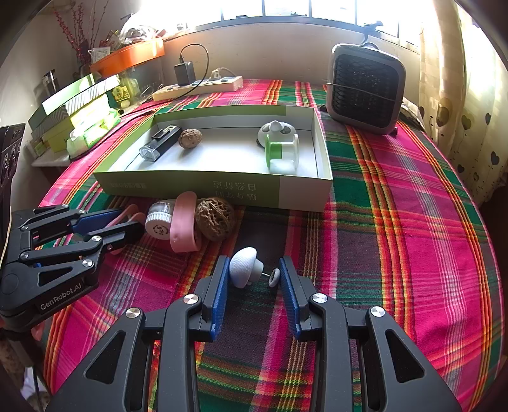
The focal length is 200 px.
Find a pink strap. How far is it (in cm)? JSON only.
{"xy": [186, 239], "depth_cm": 12.4}
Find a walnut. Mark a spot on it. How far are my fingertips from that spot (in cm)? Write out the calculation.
Where the fingertips would meet: pixel (254, 266), depth ≈ 12.9 cm
Walnut: pixel (216, 219), depth ≈ 12.8 cm
Ahead = object depth − fingertip depth = 12.8 − 12.9 = -0.1 cm
Right of the fingertips ≈ -2.5 cm
Down from the fingertips ≈ -3.2 cm
Total distance = √(ahead² + right² + down²) = √((-0.1)² + (-2.5)² + (-3.2)²) = 4.1 cm
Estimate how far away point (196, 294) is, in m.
0.081
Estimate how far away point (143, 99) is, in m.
0.499
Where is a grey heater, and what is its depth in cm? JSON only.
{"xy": [365, 78], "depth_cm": 18.5}
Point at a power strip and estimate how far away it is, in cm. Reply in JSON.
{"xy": [224, 83], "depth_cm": 38.5}
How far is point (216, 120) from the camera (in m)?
0.249
